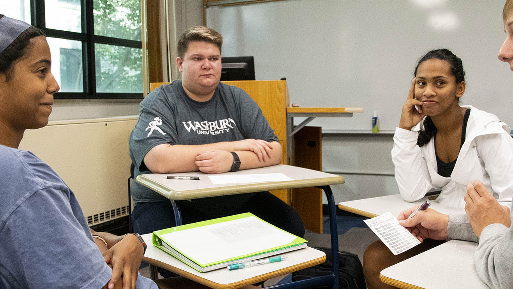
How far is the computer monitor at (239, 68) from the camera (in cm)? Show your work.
Edge pixels: (221, 69), (254, 69)
Physical size across the view ≈ 25.2 cm
Size in pixels = 254 − 221 = 33 px
Focal length ≈ 450 px
Distance = focal length × physical size ÷ size in pixels = 450 × 25.2 ÷ 33 = 343.6 cm
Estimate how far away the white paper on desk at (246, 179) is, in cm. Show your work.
Edge pixels: (210, 179), (289, 177)
Physical size across the view ≈ 32.0 cm
Size in pixels = √((289 − 210)² + (179 − 177)²) = 79 px
Distance = focal length × physical size ÷ size in pixels = 450 × 32.0 ÷ 79 = 182.3 cm
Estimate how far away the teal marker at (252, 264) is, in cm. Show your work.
Edge pixels: (227, 268), (286, 257)
Physical size across the view ≈ 15.3 cm
Size in pixels = √((286 − 227)² + (268 − 257)²) = 60 px
Distance = focal length × physical size ÷ size in pixels = 450 × 15.3 ÷ 60 = 114.8 cm
